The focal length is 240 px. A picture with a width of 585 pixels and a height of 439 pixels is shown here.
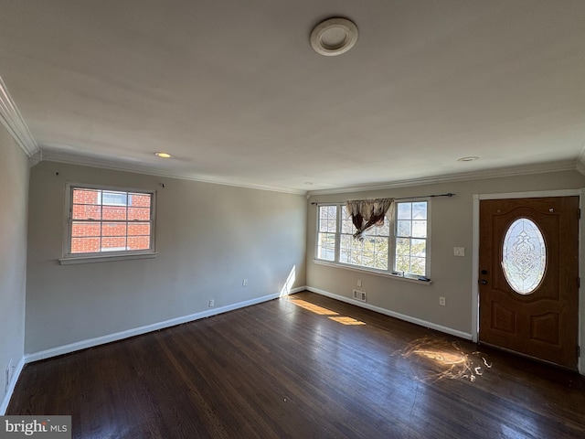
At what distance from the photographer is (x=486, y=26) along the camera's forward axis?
0.91 metres

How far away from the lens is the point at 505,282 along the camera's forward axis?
3.23 m

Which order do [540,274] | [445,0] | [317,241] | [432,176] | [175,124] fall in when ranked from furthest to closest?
[317,241]
[432,176]
[540,274]
[175,124]
[445,0]

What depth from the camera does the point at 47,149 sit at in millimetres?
2695

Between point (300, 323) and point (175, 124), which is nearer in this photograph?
point (175, 124)

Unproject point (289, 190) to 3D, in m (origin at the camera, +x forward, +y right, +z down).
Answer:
(5.48, -0.07, -0.65)

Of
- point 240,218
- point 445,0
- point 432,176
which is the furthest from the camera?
point 240,218

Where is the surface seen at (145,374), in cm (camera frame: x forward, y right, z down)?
(262, -159, 168)

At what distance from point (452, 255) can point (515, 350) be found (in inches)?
53.6

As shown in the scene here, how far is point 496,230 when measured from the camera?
10.9 ft

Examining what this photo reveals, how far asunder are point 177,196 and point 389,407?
12.5 ft

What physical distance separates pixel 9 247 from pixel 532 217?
5.51 meters

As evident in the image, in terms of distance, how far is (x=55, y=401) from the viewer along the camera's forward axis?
2.19 meters

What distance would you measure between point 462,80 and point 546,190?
9.33 ft

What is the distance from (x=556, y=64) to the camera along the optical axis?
3.61ft

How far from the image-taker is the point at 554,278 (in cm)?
291

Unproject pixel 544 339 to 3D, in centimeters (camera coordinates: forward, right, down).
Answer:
(296, 308, 147)

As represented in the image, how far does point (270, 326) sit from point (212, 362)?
1179 millimetres

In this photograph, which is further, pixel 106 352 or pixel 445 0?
pixel 106 352

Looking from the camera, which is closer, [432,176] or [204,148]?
[204,148]

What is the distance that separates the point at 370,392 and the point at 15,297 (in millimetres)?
3554

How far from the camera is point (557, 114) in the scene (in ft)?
5.24

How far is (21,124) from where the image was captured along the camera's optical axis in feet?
6.33
